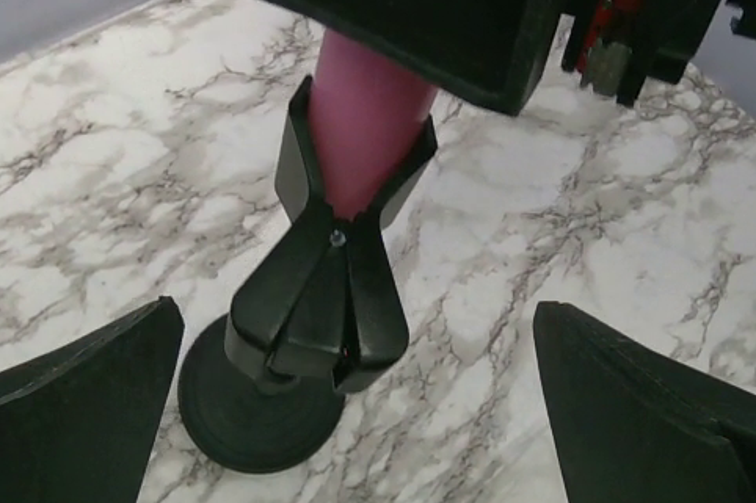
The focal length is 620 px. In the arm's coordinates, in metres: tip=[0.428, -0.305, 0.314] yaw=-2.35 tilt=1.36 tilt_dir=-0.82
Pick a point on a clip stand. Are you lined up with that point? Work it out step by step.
Clip stand: at (314, 328)
Going straight down, the gripper lands at: (360, 319)
Offset right in the picture ≈ -0.011 m
Offset up in the picture ≈ -0.006 m
Picture right, in the arm's axes = (cos(yaw), sin(yaw)) = (cos(-2.35), sin(-2.35)) = (-0.703, -0.711)
Picture up, in the arm's axes = (-sin(yaw), cos(yaw)) = (0.711, -0.703)
Move = offset right × picture right + offset up × picture up = -0.011 × (-0.703, -0.711) + (-0.006) × (0.711, -0.703) = (0.003, 0.012) m
Goal = tip + move = (0.428, -0.305) + (0.003, 0.012) = (0.431, -0.293) m
Distance to move = √(0.003² + 0.012²) = 0.012 m
Lined up (within 0.02 m)? 0.012 < 0.02, so yes
